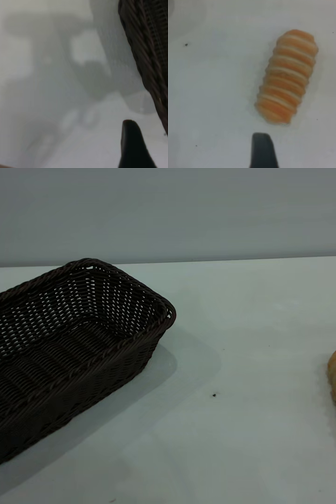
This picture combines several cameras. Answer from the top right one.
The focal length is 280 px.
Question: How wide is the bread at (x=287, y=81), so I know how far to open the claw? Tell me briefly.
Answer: Probably around 6.2 cm.

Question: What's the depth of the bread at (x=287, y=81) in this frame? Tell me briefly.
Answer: 38.9 cm, roughly.

